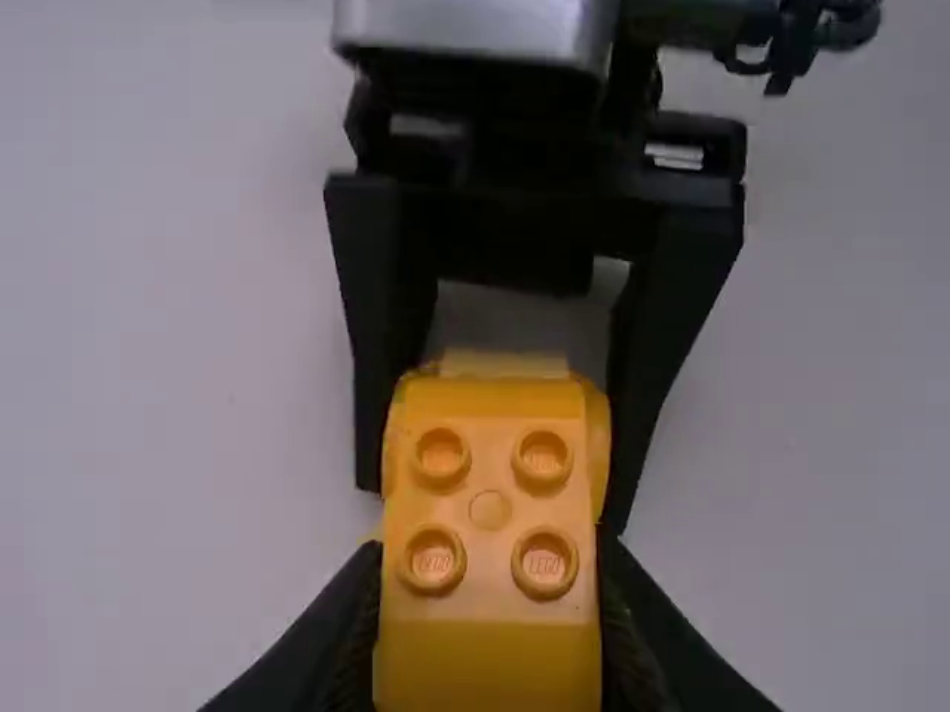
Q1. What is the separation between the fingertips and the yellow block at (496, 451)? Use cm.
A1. 2.0cm.

